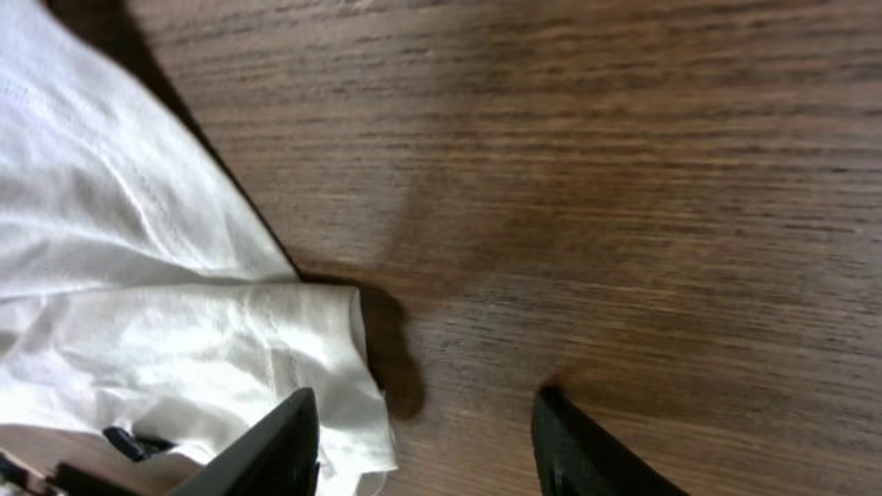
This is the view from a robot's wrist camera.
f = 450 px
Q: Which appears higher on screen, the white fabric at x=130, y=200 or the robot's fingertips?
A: the white fabric at x=130, y=200
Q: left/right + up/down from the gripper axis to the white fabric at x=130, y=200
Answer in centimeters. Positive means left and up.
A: (6.6, 4.0)
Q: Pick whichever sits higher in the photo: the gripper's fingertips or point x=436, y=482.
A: the gripper's fingertips
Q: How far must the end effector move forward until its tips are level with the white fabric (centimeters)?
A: 1.9
